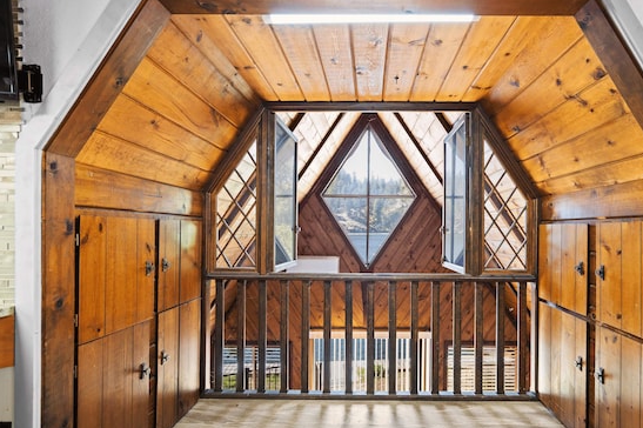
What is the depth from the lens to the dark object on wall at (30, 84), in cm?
137.3
